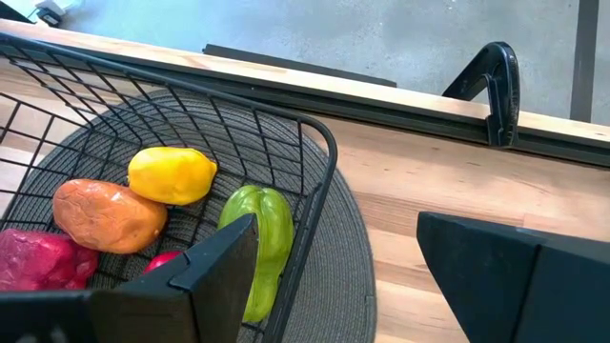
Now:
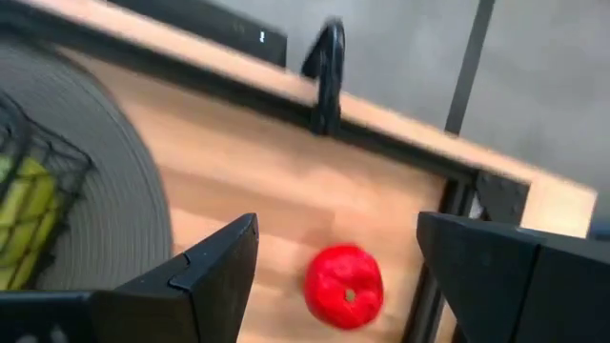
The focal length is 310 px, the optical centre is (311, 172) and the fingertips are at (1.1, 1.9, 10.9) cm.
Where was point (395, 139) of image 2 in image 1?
[578, 141]
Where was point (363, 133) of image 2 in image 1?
[544, 140]
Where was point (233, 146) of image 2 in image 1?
[412, 167]
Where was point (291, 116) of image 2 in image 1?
[466, 133]
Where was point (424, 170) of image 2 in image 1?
out of view
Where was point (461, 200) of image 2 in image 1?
out of view
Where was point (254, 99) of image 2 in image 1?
[430, 122]
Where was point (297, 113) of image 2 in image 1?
[474, 129]
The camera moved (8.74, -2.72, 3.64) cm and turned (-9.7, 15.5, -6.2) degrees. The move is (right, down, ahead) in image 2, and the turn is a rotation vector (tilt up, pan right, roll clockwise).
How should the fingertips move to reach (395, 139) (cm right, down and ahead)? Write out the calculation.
Same point in image 1: (578, 141)
Lens distortion: small
With the camera's turn undone = (578, 141) rotated by (9.7, -15.5, 6.2) degrees = (465, 117)
Shift in x = 465 - 395 = 70 px
Pixels from centre = 465 - 311 = 154 px
Depth = (focal length · move right - pixels from centre · move ahead) / shift = (310 · 8.74 - 154 · 3.64) / 70 = (2709.4 - 560.56) / 70 = 2148.84 / 70 = 30.7 cm
Right of the camera = (x - centre x) · depth / focal length = (395 - 311) · 30.7 / 310 = 8.3 cm
Down from the camera = (y - centre y) · depth / focal length = (139 - 172) · 30.7 / 310 = -3.3 cm
Offset = (right, down, depth) - fingertips = (8.3, -3.3, 30.7) - (1.1, 1.9, 10.9) = (7.2, -5.2, 19.8) cm
Between the fingers? no
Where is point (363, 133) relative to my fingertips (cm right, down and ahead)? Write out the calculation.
Same point in image 1: (544, 140)
Lens distortion: small
With the camera's turn undone = (544, 140) rotated by (9.7, -15.5, 6.2) degrees = (441, 112)
Shift in x = 441 - 363 = 78 px
Pixels from centre = 441 - 311 = 130 px
Depth = (focal length · move right - pixels from centre · move ahead) / shift = (310 · 8.74 - 130 · 3.64) / 78 = (2709.4 - 473.2) / 78 = 2236.2 / 78 = 28.7 cm
Right of the camera = (x - centre x) · depth / focal length = (363 - 311) · 28.7 / 310 = 4.8 cm
Down from the camera = (y - centre y) · depth / focal length = (133 - 172) · 28.7 / 310 = -3.6 cm
Offset = (right, down, depth) - fingertips = (4.8, -3.6, 28.7) - (1.1, 1.9, 10.9) = (3.7, -5.5, 17.8) cm
Between the fingers? no
